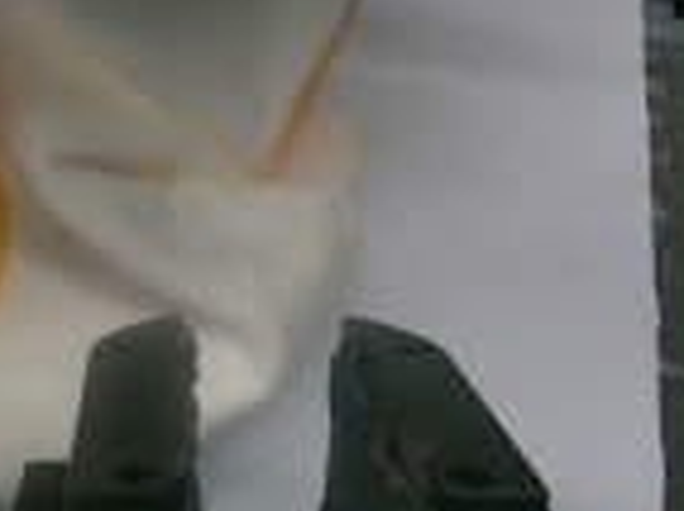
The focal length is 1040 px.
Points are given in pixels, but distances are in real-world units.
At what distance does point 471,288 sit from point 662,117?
1050 mm

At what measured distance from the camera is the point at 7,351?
179 mm

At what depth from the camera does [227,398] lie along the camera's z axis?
194mm

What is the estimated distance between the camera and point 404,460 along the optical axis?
8.5 cm

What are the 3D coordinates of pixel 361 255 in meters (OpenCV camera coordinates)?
(0.003, 0.000, 0.239)

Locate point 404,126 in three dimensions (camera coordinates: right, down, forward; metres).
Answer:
(0.014, -0.031, 0.266)

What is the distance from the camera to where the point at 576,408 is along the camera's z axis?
0.719 ft

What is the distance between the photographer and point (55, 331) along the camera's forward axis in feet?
0.595

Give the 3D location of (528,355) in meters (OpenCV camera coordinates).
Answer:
(0.038, 0.022, 0.226)

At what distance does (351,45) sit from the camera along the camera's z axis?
0.284 m

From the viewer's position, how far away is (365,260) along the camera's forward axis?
0.238 meters

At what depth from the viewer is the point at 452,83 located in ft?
0.910

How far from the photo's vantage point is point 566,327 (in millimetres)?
232

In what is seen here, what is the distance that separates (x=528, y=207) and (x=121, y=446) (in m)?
0.184
